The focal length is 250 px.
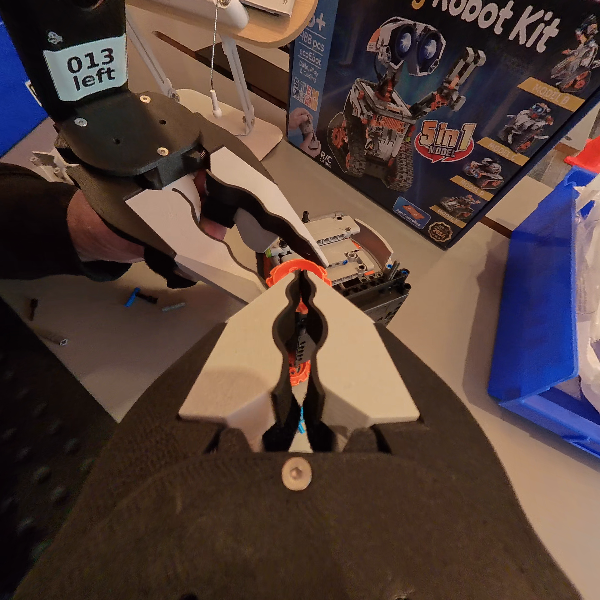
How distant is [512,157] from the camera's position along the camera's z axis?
247 millimetres

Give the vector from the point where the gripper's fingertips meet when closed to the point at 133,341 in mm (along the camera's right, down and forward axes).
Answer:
(-175, 58, 110)

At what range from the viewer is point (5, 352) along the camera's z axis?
0.229 m

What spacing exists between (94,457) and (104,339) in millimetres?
111

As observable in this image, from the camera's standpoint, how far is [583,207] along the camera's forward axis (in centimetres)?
28.5

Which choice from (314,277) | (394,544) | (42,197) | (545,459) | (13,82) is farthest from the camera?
(13,82)

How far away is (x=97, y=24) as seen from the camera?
11.3cm

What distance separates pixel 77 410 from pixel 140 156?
21.7 centimetres

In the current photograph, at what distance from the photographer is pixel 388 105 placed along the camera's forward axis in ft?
0.956

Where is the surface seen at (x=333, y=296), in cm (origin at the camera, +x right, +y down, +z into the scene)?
(1.5, -0.2, 11.1)

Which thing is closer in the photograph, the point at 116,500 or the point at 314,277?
the point at 116,500

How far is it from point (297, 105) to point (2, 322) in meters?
0.441

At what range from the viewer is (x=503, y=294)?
1.071 feet

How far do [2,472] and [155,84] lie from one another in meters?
0.599

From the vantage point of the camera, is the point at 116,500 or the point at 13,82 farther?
the point at 13,82

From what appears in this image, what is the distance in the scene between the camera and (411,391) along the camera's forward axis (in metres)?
0.070

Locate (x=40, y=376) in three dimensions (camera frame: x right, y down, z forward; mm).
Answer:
(-232, 68, 225)

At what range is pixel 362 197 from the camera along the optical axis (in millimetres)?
391

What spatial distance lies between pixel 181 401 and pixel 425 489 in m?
0.059

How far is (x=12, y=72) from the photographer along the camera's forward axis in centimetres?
33.7

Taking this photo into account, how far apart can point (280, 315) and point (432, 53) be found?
0.310 meters

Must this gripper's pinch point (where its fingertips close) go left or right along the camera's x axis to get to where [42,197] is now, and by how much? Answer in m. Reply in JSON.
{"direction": "left", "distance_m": 0.186}

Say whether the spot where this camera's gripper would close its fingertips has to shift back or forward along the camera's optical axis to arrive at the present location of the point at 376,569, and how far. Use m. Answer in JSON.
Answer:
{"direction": "back", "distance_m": 0.114}

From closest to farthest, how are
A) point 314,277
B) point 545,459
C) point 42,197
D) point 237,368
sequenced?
point 237,368, point 314,277, point 42,197, point 545,459

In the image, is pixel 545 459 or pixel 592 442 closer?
pixel 592 442

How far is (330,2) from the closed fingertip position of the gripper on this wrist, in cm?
32.7

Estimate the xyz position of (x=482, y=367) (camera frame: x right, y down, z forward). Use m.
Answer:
(0.209, 0.077, 0.288)
